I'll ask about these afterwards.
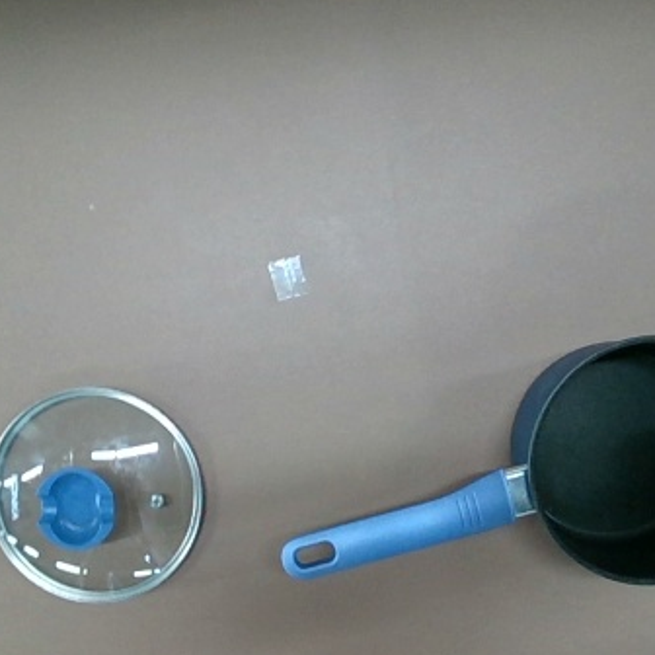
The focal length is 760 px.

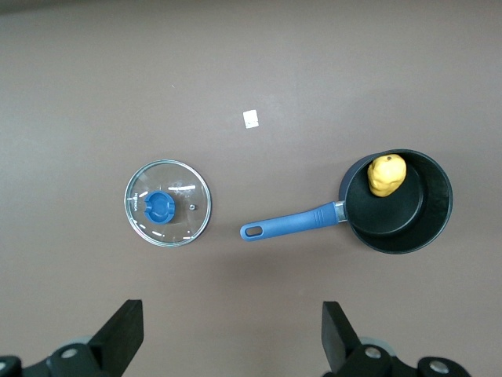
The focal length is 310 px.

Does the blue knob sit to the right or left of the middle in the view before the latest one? Left.
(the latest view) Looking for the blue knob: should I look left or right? Left.
